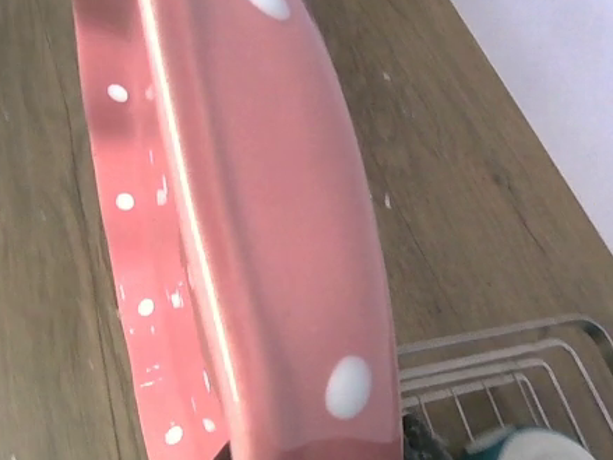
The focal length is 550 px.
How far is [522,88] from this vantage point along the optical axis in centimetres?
67.1

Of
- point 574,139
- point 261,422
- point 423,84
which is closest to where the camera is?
point 261,422

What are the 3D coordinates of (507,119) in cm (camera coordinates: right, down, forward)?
(24.6, -13.5, 66.1)

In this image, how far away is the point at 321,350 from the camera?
6.5cm

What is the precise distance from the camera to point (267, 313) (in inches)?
2.44

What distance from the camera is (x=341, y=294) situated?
0.221ft

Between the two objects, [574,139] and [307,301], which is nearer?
[307,301]

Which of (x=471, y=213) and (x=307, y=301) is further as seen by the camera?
(x=471, y=213)

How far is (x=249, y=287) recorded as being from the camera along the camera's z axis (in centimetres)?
6.1

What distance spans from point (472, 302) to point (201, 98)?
481 millimetres

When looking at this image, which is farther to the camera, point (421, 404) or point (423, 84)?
point (423, 84)

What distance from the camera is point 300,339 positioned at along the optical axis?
6.4cm

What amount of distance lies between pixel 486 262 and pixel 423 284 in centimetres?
7.9

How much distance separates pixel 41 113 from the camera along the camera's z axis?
1.678ft

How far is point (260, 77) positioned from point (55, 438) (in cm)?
38.1

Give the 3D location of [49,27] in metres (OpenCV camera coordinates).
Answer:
(-0.264, -0.208, 0.571)

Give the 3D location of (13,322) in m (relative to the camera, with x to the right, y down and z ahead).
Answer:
(-0.218, 0.069, 0.406)

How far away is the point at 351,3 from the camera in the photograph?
713mm

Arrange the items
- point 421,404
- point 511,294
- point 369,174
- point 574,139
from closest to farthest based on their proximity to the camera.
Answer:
point 421,404
point 511,294
point 369,174
point 574,139

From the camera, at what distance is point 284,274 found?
6.4 centimetres

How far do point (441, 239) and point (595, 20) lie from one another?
28.5cm

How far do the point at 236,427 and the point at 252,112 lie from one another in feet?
0.120

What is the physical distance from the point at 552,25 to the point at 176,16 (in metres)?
0.659
